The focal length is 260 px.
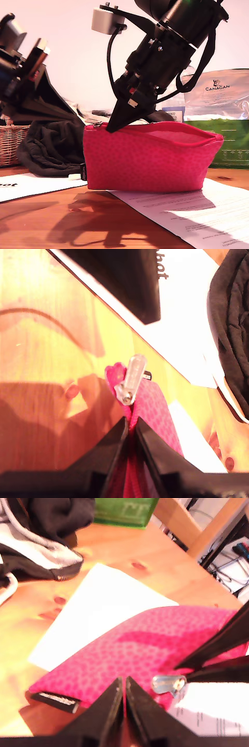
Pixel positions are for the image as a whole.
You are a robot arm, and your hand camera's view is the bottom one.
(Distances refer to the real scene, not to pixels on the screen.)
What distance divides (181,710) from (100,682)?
0.457ft

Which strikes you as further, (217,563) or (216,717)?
(217,563)

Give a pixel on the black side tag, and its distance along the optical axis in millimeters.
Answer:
(59,700), 201 millimeters

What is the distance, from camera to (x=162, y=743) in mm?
61

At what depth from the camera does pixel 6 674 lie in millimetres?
243

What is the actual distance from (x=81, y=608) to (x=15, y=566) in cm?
9.1

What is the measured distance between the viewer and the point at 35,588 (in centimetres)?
32.7

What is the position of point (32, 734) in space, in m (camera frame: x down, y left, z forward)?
(0.095, 0.078, 0.220)

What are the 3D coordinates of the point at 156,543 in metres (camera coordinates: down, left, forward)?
(-0.159, -0.065, 0.539)

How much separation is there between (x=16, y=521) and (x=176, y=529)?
0.422m

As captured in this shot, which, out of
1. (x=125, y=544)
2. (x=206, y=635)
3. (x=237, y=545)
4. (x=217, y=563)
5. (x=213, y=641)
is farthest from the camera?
(x=237, y=545)

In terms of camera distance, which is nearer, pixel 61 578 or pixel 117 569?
pixel 61 578

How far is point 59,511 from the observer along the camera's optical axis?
14.05 inches

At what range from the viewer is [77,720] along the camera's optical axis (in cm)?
8.8

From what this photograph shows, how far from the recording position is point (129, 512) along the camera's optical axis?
50.1 cm

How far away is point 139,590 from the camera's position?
41.1 cm

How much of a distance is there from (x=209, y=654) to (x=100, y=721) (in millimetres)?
102

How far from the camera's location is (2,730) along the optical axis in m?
0.212
